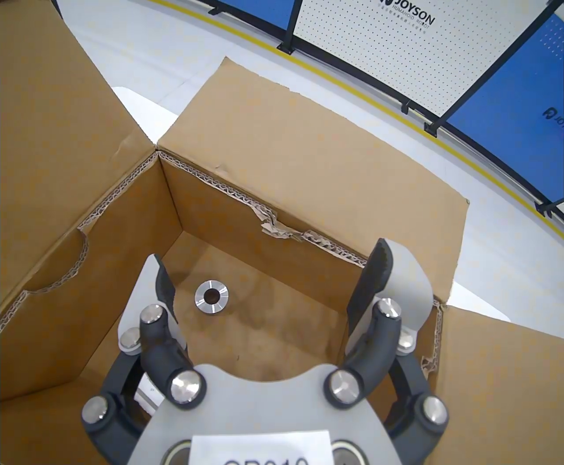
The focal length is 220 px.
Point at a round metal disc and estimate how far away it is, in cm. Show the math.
Location: (212, 294)
Opposite edges: (194, 297), (228, 297)
Size in the image = 228 - 194 = 34 px
Physical size: about 4.5 cm
Depth = focal length * physical size / size in the image = 220 * 4.5 / 34 = 29.1 cm
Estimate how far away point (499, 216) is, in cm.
165.5
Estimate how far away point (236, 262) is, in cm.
32.3
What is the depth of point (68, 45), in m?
0.119
